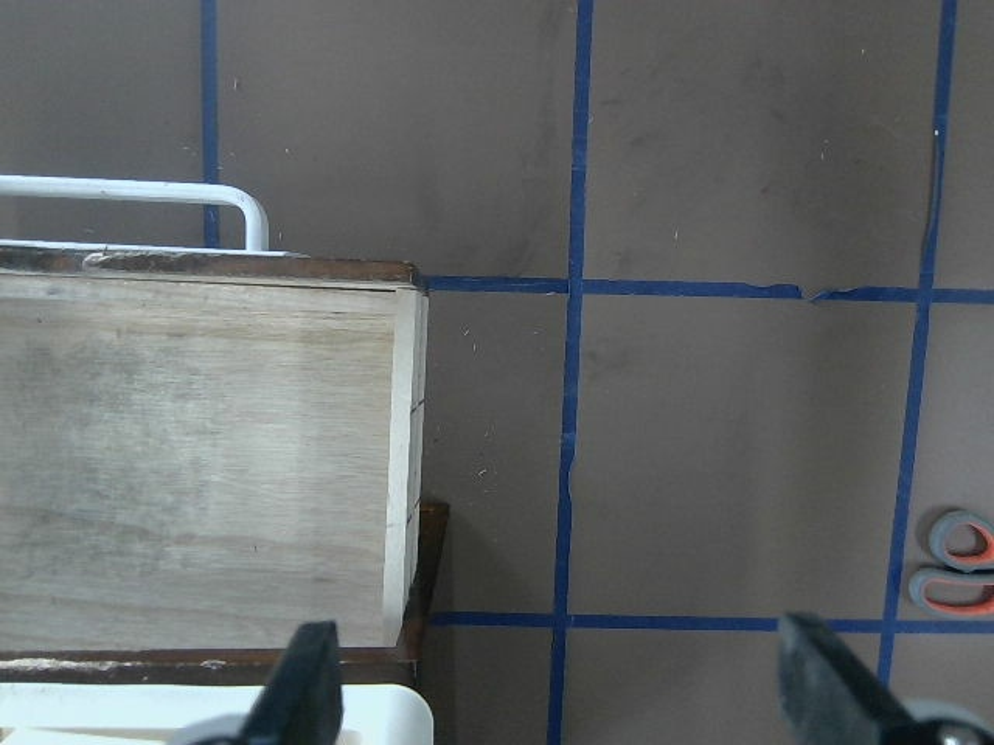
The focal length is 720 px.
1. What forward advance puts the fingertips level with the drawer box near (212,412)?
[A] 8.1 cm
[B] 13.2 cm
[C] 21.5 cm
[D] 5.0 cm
C
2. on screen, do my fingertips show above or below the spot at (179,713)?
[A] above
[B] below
A
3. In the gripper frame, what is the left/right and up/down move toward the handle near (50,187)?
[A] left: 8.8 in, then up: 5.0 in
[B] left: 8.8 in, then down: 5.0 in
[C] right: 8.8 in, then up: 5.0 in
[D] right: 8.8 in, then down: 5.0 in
A
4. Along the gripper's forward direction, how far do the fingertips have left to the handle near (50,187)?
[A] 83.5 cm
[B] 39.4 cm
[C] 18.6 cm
C
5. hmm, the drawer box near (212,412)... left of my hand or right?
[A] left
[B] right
A
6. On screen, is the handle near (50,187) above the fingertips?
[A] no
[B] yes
B
